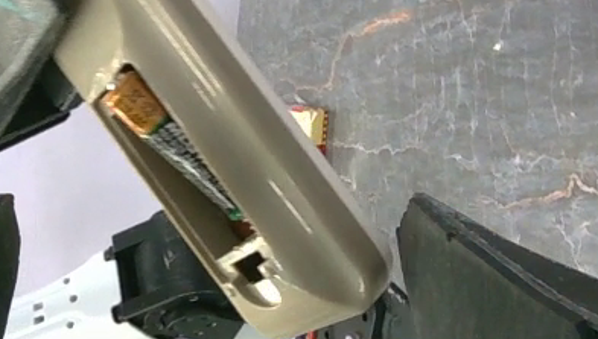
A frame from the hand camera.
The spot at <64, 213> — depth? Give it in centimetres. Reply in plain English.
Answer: Seen from the camera, the spot at <64, 213> lies at a depth of 74.3 centimetres.
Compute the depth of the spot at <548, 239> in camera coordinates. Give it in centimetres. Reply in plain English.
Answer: Seen from the camera, the spot at <548, 239> lies at a depth of 32.3 centimetres.
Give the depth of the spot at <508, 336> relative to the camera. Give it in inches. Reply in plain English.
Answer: The distance between the lens and the spot at <508, 336> is 3.9 inches.
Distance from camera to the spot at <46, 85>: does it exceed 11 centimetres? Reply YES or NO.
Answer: YES
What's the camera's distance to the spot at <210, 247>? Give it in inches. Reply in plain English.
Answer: From the lens, the spot at <210, 247> is about 6.3 inches away.
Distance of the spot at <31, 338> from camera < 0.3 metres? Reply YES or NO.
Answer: NO
